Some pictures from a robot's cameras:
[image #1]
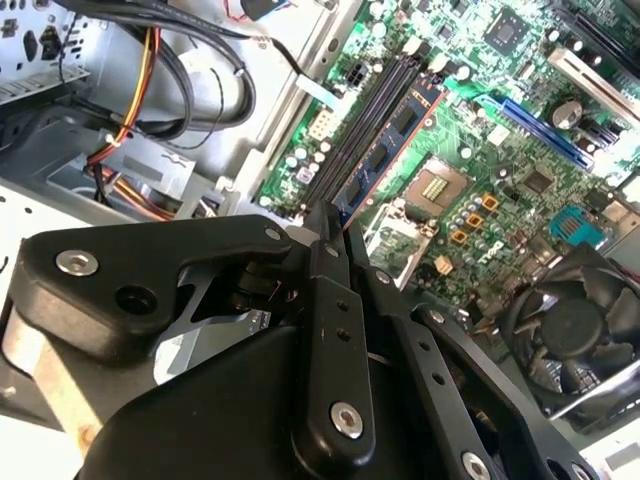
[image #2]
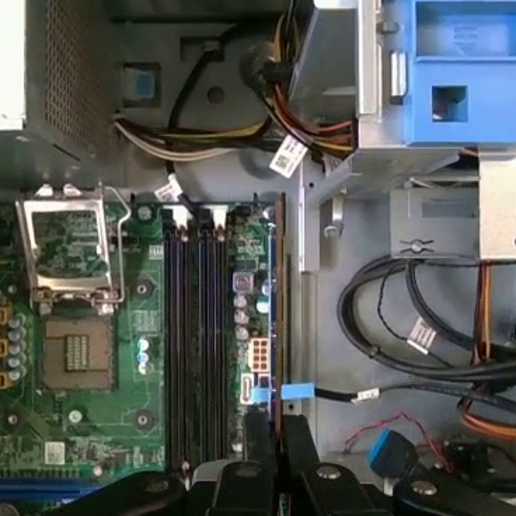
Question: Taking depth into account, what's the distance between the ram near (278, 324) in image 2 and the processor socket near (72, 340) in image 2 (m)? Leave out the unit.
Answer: 0.118

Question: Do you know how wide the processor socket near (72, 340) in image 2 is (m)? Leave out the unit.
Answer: 0.039

